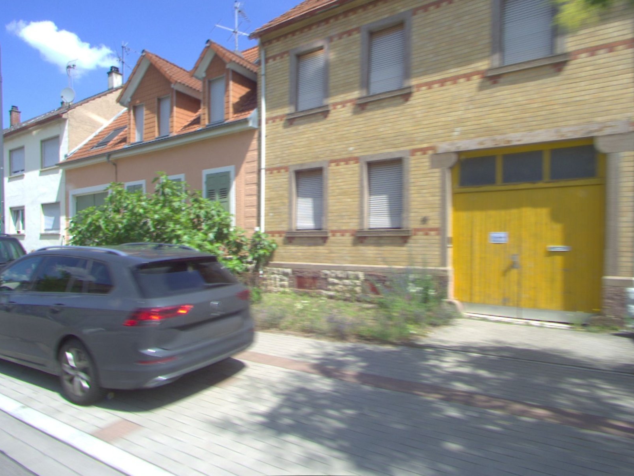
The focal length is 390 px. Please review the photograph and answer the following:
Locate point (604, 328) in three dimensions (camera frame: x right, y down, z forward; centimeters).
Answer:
(479, 144, 655)

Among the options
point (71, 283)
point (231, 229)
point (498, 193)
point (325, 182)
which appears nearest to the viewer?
point (71, 283)

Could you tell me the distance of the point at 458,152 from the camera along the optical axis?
26.4ft

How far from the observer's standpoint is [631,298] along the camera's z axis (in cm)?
645

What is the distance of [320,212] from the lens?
994cm

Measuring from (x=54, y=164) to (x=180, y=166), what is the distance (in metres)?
9.18

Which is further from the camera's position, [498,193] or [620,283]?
[498,193]

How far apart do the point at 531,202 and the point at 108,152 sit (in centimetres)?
1388

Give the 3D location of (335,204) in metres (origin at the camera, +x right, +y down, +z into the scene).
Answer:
(0.44, -0.78, 9.54)

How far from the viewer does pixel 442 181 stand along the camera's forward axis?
26.8 feet

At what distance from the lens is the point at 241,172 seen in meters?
11.3

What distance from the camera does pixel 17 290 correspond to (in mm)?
4166

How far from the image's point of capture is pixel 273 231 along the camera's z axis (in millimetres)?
10566

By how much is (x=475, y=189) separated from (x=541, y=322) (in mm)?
2741

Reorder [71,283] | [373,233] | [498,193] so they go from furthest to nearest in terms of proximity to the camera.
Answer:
1. [373,233]
2. [498,193]
3. [71,283]

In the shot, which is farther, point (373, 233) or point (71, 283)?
point (373, 233)

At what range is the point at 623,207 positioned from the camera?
6.57 metres

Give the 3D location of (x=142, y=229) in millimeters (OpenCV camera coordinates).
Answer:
(-4633, -209, 10216)

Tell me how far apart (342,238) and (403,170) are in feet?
6.83

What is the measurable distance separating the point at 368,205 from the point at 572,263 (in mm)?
4144

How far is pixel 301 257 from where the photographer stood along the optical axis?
1009 centimetres

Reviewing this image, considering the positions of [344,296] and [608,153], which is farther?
[344,296]

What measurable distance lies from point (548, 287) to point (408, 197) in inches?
124
